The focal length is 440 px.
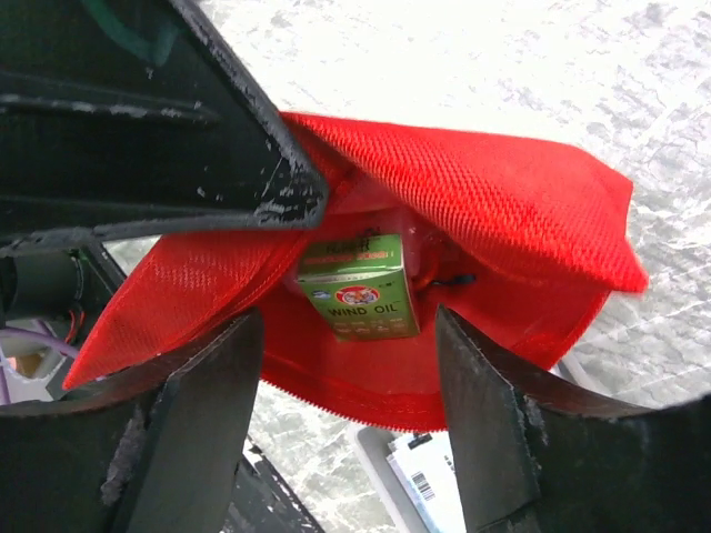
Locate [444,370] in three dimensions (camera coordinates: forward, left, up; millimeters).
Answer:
(131, -24, -32)

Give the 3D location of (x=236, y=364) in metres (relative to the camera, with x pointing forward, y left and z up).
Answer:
(0.118, 0.034, -0.027)

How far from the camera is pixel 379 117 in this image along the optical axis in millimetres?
318

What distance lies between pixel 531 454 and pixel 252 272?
0.076 m

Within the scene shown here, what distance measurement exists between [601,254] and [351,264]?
0.216 feet

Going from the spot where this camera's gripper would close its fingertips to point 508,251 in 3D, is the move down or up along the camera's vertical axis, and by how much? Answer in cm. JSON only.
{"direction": "up", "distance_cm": 2.1}

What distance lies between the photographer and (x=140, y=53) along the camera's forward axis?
0.076 meters

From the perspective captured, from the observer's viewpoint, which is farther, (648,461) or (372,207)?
(372,207)

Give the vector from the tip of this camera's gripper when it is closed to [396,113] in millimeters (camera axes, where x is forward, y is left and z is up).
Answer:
(165, -29, 127)

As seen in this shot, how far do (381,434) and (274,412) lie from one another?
0.276ft

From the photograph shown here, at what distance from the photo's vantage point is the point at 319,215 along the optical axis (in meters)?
0.111

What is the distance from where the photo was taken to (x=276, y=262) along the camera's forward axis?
0.113 meters

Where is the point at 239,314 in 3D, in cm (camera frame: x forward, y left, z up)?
(12.8, 3.6, -1.5)

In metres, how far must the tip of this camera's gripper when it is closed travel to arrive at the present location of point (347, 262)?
0.027

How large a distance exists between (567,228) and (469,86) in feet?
0.789

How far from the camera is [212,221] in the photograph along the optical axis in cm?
9.6

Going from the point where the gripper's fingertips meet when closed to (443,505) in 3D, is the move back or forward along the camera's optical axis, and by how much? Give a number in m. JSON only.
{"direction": "forward", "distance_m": 0.133}

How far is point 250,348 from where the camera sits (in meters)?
0.132

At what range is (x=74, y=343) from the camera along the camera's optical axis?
0.372 meters

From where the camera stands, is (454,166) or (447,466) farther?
(447,466)

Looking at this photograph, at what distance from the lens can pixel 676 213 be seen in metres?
0.261

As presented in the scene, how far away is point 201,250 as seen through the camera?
4.33 inches

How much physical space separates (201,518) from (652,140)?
30.5 centimetres

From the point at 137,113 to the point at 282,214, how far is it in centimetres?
3.8

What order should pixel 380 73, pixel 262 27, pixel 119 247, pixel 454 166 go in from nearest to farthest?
pixel 454 166 < pixel 380 73 < pixel 262 27 < pixel 119 247

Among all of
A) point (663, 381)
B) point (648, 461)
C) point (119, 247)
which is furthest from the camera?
point (119, 247)

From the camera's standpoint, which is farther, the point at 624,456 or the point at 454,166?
the point at 454,166
